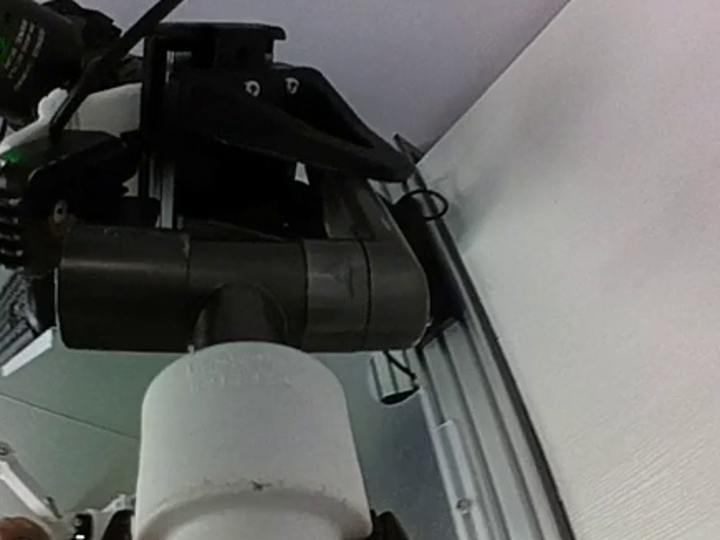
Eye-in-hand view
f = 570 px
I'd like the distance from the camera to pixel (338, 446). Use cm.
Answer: 8.8 centimetres
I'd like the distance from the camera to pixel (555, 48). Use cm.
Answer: 61.7 centimetres
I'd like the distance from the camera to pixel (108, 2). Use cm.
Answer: 54.1 centimetres
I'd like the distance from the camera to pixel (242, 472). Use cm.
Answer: 7.6 centimetres
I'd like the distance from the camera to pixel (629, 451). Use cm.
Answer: 39.4 centimetres
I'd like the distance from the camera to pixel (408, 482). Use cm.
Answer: 53.9 centimetres
